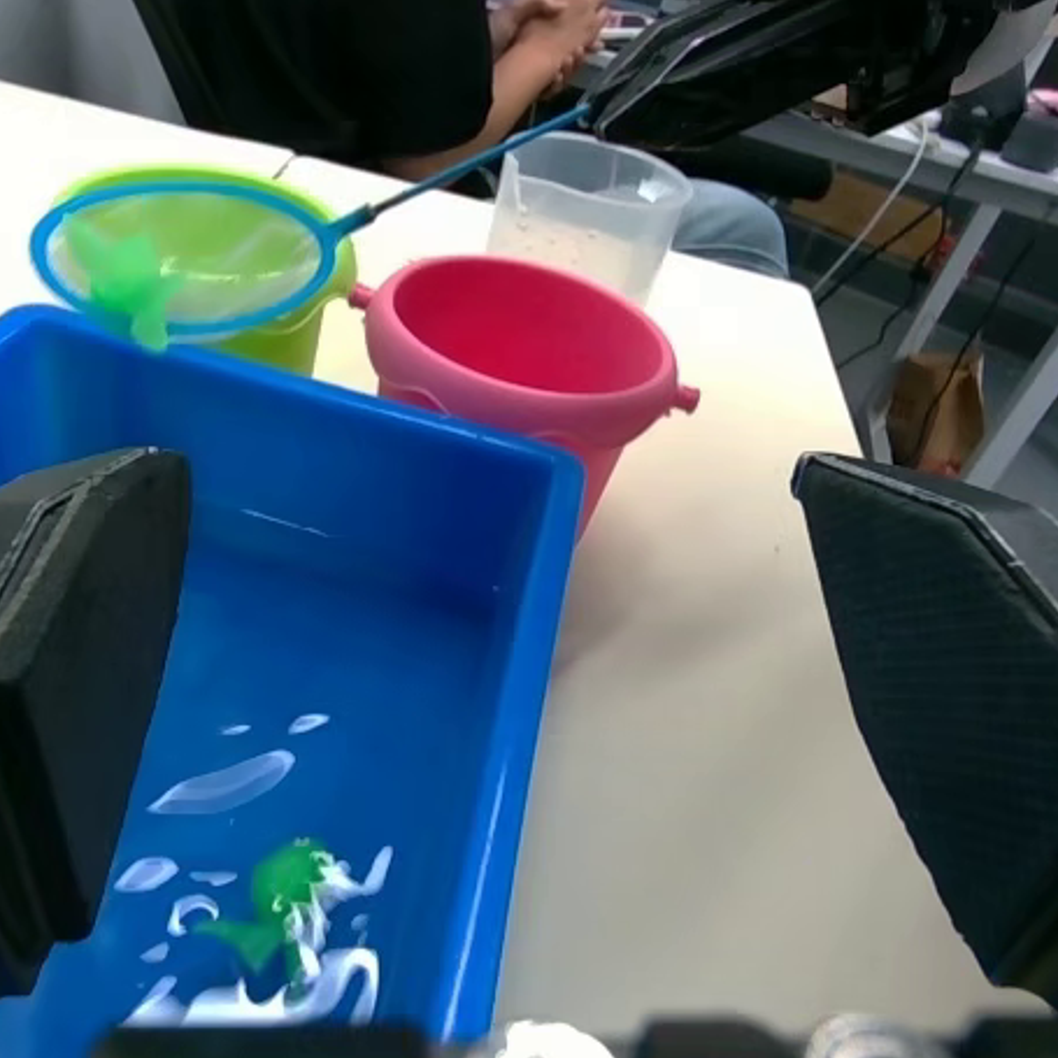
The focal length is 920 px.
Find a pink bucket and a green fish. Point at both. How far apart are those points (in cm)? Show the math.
Pink bucket: pixel (515, 345), depth ≈ 33.1 cm
Green fish: pixel (282, 884), depth ≈ 19.7 cm
Offset in the image plane ≈ 15.7 cm
Depth offset = 33.1 − 19.7 = 13.4 cm
Straight-line distance = √(offset in the image plane² + depth offset²) = √(15.7² + 13.4²) = 20.6 cm
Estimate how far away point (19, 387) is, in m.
0.263
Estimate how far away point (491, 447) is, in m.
0.258
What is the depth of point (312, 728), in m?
0.239
